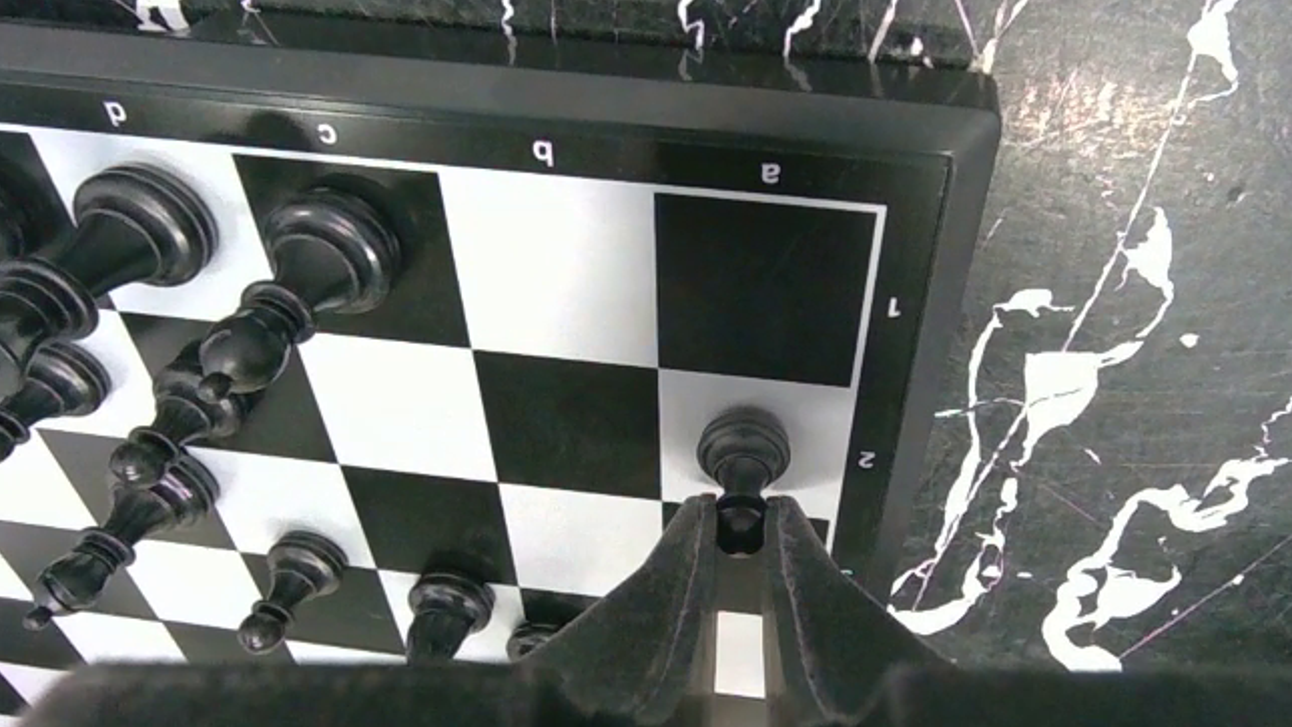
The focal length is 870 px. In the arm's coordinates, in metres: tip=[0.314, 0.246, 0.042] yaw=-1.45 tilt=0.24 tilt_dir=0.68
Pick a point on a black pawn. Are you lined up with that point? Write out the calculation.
Black pawn: at (67, 384)
Where the gripper would land: (761, 421)
Error right in the picture ≈ -0.121 m
Error up in the picture ≈ 0.017 m
Picture right, in the arm's axes = (cos(yaw), sin(yaw)) = (cos(-1.45), sin(-1.45)) = (0.121, -0.993)
Picture up, in the arm's axes = (-sin(yaw), cos(yaw)) = (0.993, 0.121)
Move = error right × picture right + error up × picture up = -0.121 × (0.121, -0.993) + 0.017 × (0.993, 0.121) = (0.002, 0.122) m
New position = tip + move = (0.314, 0.246) + (0.002, 0.122) = (0.316, 0.368) m
Length of the move = √(0.002² + 0.122²) = 0.122 m
Lined up (within 0.02 m)? 0.122 ≥ 0.02, so no
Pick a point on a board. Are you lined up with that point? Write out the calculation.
Board: at (689, 241)
Where the gripper would land: (761, 421)
Error right in the picture ≈ -0.008 m
Error up in the picture ≈ 0.048 m
Picture right, in the arm's axes = (cos(yaw), sin(yaw)) = (cos(-1.45), sin(-1.45)) = (0.121, -0.993)
Picture up, in the arm's axes = (-sin(yaw), cos(yaw)) = (0.993, 0.121)
Move = error right × picture right + error up × picture up = -0.008 × (0.121, -0.993) + 0.048 × (0.993, 0.121) = (0.047, 0.014) m
New position = tip + move = (0.314, 0.246) + (0.047, 0.014) = (0.361, 0.260) m
Length of the move = √(0.047² + 0.014²) = 0.049 m
Lined up (within 0.02 m)? 0.049 ≥ 0.02, so no
